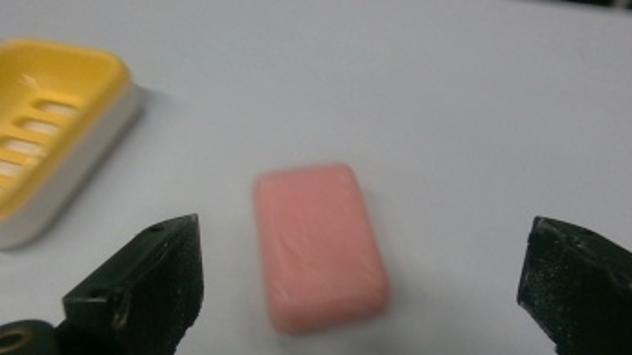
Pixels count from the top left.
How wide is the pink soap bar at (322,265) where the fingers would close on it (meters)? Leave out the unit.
0.050
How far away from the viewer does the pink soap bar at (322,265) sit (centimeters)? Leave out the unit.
16.8
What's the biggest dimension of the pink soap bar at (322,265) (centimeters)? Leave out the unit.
7.6
